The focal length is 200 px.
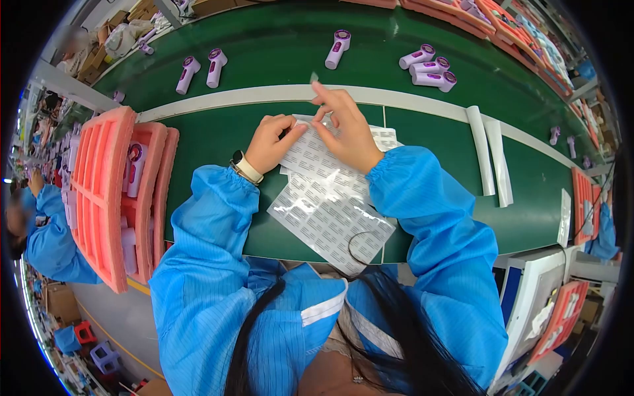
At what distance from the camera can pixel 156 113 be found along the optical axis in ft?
1.19

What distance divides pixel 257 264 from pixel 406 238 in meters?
0.37

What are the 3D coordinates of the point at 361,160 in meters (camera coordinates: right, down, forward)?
(0.061, -0.057, 0.276)

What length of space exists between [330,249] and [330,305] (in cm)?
15.1

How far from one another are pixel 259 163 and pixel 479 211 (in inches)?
17.08

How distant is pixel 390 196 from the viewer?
273 millimetres

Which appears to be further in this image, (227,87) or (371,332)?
(227,87)

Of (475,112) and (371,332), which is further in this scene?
(475,112)

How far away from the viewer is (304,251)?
34.0 centimetres

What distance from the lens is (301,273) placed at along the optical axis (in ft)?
1.21

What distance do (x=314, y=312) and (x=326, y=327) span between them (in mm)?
21

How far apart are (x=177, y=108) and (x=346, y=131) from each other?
40.0 cm

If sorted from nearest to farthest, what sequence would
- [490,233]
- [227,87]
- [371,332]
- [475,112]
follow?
1. [371,332]
2. [490,233]
3. [475,112]
4. [227,87]

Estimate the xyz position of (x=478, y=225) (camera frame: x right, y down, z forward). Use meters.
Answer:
(0.264, 0.040, 0.256)

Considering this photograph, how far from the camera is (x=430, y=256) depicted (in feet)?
0.88

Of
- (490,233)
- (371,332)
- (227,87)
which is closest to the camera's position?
(371,332)

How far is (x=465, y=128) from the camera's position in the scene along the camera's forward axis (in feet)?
1.11

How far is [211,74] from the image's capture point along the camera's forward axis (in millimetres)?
336

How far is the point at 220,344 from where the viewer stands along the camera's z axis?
0.15m

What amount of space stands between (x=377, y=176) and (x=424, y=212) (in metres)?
0.09

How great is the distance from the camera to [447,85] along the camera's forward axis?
319 mm

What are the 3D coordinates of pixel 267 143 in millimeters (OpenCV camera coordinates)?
(-73, -85, 285)
